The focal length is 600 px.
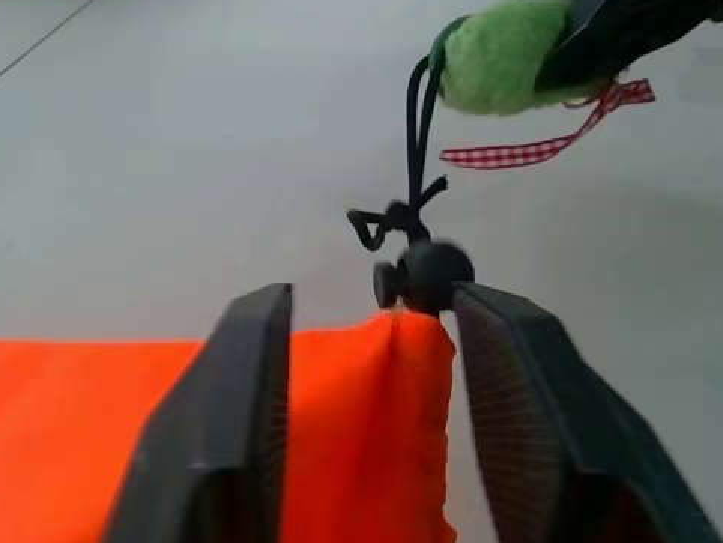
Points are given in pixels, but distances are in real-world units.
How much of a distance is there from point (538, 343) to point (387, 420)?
0.127 ft

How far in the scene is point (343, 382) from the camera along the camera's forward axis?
108 millimetres

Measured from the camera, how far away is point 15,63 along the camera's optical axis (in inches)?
11.57

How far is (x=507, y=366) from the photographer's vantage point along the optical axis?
0.081 m

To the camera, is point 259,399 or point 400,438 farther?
point 400,438

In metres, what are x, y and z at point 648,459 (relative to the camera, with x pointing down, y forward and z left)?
(0.021, 0.068, -0.031)

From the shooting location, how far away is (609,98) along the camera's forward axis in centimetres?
17.4

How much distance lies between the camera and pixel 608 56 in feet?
0.483

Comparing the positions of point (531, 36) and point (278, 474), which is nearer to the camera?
point (278, 474)

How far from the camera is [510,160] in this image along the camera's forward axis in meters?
0.193

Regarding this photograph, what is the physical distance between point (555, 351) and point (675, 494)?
20 mm

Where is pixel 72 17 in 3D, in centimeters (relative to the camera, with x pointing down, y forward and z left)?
(-15.1, 33.5, 17.1)

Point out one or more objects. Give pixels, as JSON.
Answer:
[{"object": "black cord stopper", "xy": [430, 273]}]

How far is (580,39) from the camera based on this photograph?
0.464ft

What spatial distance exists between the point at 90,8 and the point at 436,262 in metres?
0.334

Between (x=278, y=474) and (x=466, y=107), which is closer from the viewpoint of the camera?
(x=278, y=474)

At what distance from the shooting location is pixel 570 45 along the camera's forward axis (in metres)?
0.142

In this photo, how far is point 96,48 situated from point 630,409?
1.055ft
